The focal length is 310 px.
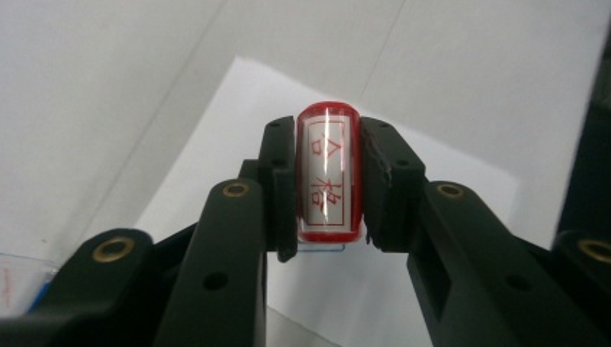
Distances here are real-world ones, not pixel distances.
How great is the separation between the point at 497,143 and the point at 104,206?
0.194 meters

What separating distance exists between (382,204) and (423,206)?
0.011 meters

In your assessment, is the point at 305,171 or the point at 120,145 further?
the point at 120,145

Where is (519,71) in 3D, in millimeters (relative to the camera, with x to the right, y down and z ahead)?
(114, -54, 166)

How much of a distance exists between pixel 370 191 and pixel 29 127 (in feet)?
0.570

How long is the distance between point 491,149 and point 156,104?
0.561ft

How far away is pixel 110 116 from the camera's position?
159mm

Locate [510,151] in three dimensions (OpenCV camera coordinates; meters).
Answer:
(0.102, -0.011, 0.155)

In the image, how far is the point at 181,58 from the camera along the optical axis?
0.547 ft

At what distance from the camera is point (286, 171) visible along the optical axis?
0.083 m

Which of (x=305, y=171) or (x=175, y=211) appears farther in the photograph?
(x=175, y=211)

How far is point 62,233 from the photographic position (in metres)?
0.145

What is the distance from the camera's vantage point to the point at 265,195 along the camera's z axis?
8.6cm

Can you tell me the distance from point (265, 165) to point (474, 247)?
53 millimetres

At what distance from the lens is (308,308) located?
137 mm

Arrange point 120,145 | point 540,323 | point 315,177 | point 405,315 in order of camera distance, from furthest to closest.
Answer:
point 120,145 > point 405,315 > point 315,177 > point 540,323

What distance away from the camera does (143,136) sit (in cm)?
15.6

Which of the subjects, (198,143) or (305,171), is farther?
(198,143)

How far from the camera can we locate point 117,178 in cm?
15.1

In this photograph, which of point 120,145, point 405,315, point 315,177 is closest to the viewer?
point 315,177

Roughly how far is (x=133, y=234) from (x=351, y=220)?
0.063 metres

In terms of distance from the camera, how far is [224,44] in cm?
16.8

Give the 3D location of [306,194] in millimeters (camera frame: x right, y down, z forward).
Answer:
(1, 7, 104)
